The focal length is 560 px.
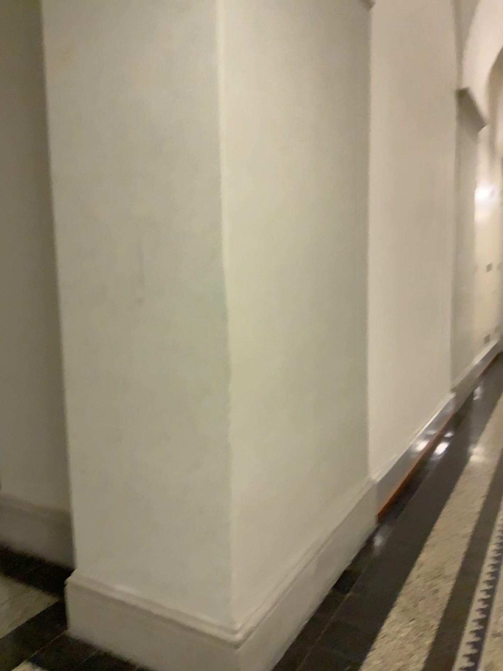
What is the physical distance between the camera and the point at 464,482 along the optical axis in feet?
12.6

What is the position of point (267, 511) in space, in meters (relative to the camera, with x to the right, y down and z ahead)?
(0.06, 0.69, 2.10)

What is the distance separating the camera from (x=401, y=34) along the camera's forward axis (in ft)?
10.8

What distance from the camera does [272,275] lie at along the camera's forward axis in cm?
196

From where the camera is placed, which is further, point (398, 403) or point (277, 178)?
point (398, 403)

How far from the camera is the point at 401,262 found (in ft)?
11.2

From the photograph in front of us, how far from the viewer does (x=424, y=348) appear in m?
4.49

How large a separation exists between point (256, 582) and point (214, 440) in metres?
0.63

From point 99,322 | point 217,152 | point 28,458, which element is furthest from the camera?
point 28,458

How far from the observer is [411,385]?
4.19m

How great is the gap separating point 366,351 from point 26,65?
2325 mm

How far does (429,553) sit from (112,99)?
257 cm

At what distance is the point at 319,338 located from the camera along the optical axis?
232 cm

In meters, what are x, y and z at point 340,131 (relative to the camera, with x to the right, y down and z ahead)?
(0.42, -0.93, 2.62)

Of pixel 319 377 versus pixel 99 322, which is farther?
pixel 319 377

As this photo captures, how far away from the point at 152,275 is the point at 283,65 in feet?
2.87

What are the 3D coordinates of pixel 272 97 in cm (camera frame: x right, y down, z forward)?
(7, -79, 190)

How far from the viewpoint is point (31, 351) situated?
283 centimetres

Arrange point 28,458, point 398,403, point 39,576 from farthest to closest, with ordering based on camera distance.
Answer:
point 398,403 → point 28,458 → point 39,576

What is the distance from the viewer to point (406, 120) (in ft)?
11.0

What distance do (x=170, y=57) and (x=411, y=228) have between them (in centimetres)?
258

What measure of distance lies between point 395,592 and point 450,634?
0.35 metres

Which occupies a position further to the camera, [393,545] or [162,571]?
[393,545]
